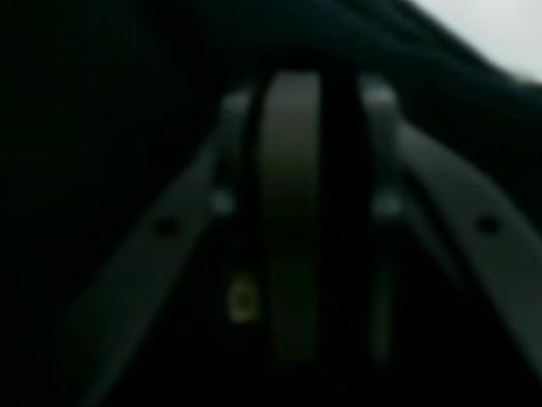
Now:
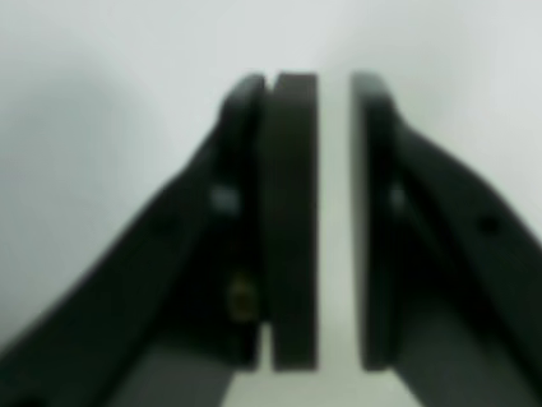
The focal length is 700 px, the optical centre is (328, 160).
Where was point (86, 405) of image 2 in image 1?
on the gripper
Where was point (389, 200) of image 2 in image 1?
on the gripper
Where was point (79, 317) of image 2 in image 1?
on the gripper
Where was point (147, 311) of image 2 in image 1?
on the gripper
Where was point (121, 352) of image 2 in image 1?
on the gripper
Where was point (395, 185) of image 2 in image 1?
on the gripper
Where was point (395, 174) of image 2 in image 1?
on the gripper
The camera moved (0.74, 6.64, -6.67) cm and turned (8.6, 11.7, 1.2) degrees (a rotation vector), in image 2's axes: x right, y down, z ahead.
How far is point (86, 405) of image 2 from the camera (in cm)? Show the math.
Match in image 1: it moves with the camera, so can't triangulate
Estimated depth ≈ 5.8 cm
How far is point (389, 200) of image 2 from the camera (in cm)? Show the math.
Match in image 1: it moves with the camera, so can't triangulate
Estimated depth ≈ 9.1 cm
